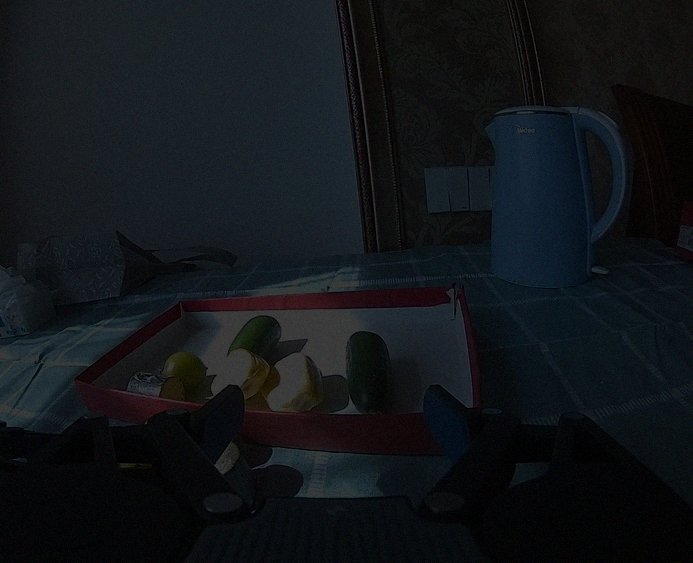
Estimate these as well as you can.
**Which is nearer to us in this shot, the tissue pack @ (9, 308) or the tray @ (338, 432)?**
The tray.

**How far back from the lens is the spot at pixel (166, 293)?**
22.7 in.

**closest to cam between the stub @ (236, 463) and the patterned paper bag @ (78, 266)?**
The stub.

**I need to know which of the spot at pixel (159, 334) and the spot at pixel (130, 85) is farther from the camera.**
The spot at pixel (130, 85).

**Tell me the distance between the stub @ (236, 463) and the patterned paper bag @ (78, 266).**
23.5 in.

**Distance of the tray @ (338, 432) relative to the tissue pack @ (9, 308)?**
23.7 in.

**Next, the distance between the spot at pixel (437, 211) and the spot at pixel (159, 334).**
22.0 in.

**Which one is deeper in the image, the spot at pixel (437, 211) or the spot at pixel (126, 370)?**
The spot at pixel (437, 211).

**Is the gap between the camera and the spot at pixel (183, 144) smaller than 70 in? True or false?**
True.

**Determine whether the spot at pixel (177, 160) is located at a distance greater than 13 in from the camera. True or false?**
True.

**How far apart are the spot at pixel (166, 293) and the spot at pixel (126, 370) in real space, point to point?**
11.2 in.

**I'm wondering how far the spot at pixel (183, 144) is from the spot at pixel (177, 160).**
1.5 in.

